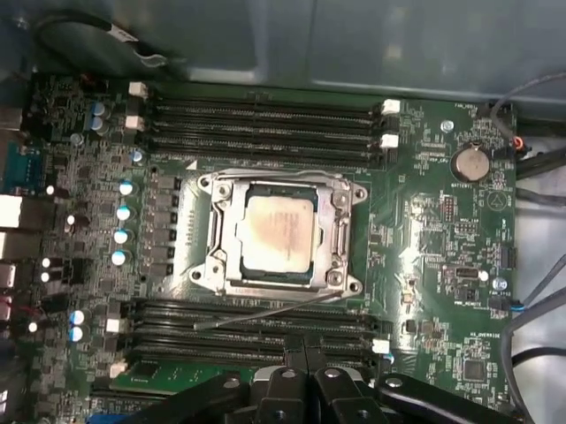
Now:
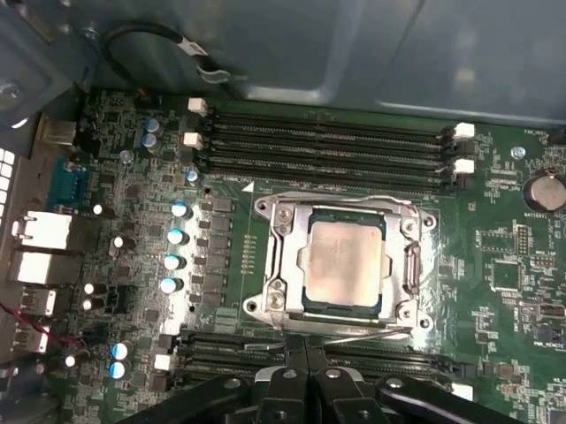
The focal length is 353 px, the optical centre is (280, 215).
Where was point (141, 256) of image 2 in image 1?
[95, 232]
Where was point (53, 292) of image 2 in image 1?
[13, 267]
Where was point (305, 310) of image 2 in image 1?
[243, 277]
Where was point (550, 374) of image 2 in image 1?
[468, 329]
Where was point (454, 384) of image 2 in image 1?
[375, 340]
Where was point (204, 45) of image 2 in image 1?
[136, 31]
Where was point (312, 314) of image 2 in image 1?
[250, 280]
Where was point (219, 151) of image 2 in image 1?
[164, 132]
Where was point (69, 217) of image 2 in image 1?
[20, 198]
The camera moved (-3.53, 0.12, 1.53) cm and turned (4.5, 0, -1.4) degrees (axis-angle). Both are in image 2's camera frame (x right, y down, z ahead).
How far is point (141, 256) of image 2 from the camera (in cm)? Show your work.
Same point in image 1: (95, 232)
Lens distortion: small
With the camera's turn undone = (95, 232) rotated by (-4.5, 0, 1.4) degrees = (93, 255)
Shift in x = 93 − 141 = -48 px
Pixels from centre = 93 − 280 = -187 px
Depth = (focal length × move right − pixels from centre × move ahead) / shift = (353 × (-3.53) − (-187) × 1.53) / (-48) = (-1246.09 − (-286.11)) / (-48) = -959.98 / (-48) = 20.0 cm
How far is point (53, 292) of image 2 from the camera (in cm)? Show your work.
Same point in image 1: (13, 267)
Lens distortion: small
With the camera's turn undone = (13, 267) rotated by (-4.5, 0, 1.4) degrees = (8, 289)
Shift in x = 8 − 53 = -45 px
Pixels from centre = 8 − 280 = -272 px
Depth = (focal length × move right − pixels from centre × move ahead) / shift = (353 × (-3.53) − (-272) × 1.53) / (-45) = (-1246.09 − (-416.16)) / (-45) = -829.93 / (-45) = 18.4 cm
